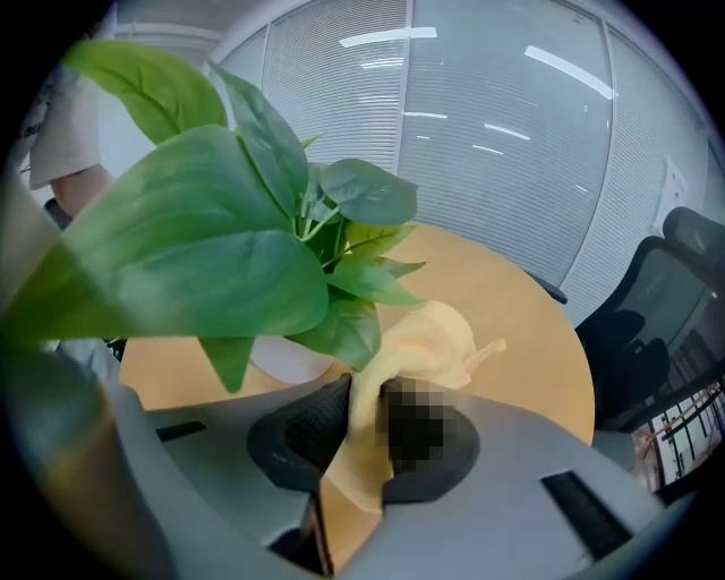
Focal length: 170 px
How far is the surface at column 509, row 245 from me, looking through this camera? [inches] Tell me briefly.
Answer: The z-distance from the camera to the surface at column 509, row 245 is 28.9 in.
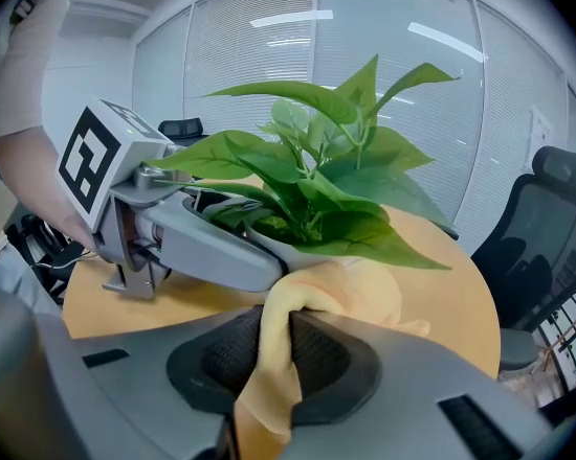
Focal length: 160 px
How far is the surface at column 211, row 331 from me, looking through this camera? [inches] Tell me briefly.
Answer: The z-distance from the camera to the surface at column 211, row 331 is 2.5 in.
